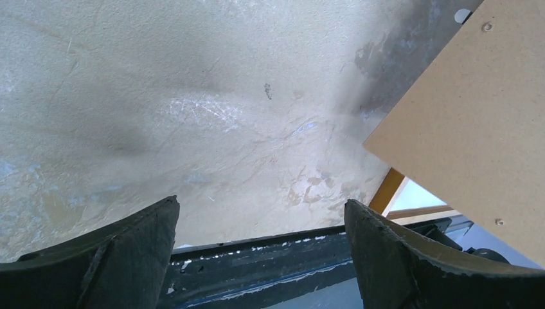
Q: The surface at (51,61) closer than the table near (261,206)?
A: yes
Q: Now determine: the surface at (23,118) or the surface at (386,40), which is farther from the camera?
A: the surface at (386,40)
Q: What distance separates the surface at (94,65) from the camera? Give it in cm.
A: 13.2 cm
Q: How far away does the surface at (139,154) sit from the point where this was shot? Give it in cm.
A: 16.6 cm
Q: is the surface at (343,67) further away than 10 cm from cam
A: yes
Q: For this image, is the surface at (170,176) less than 34 cm away from the camera?
A: yes
